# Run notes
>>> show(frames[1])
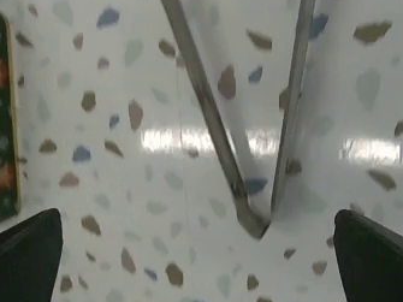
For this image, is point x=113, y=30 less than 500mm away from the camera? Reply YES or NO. YES
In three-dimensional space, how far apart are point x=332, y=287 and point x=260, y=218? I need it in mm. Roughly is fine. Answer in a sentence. The distance of point x=332, y=287 from point x=260, y=218 is about 62mm.
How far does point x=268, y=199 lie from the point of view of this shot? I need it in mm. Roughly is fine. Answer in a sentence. Looking through the camera, point x=268, y=199 is about 303mm away.
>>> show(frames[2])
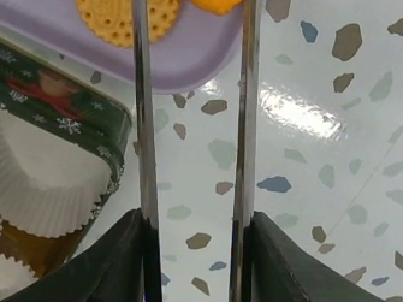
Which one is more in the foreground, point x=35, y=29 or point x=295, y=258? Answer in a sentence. Between point x=295, y=258 and point x=35, y=29, the nearer to the camera turns out to be point x=295, y=258.
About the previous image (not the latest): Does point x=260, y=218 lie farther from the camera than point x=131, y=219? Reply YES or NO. NO
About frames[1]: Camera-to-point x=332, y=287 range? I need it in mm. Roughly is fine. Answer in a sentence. The z-distance from the camera to point x=332, y=287 is 297mm.
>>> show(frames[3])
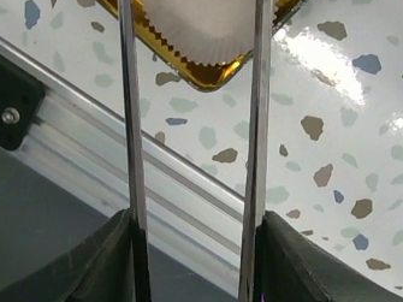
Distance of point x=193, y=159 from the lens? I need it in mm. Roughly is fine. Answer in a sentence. From the lens, point x=193, y=159 is about 371mm away.
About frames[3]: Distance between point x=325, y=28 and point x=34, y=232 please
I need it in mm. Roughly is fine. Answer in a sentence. From point x=325, y=28 to point x=34, y=232 it is 314mm.
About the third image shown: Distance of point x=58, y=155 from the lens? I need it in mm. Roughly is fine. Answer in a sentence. The picture puts point x=58, y=155 at a depth of 394mm.
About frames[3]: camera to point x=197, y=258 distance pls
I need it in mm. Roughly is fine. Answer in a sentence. Point x=197, y=258 has a depth from the camera of 412mm.
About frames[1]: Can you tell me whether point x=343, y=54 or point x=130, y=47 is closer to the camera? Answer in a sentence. Weighing point x=343, y=54 against point x=130, y=47 for camera distance, the nearer is point x=343, y=54.
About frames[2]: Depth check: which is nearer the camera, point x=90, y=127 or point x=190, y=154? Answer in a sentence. When point x=90, y=127 and point x=190, y=154 are compared by distance to the camera, the closer is point x=90, y=127.
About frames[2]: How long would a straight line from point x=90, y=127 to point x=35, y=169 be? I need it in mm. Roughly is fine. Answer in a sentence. Measured in 3D, the distance from point x=90, y=127 to point x=35, y=169 is 52mm.
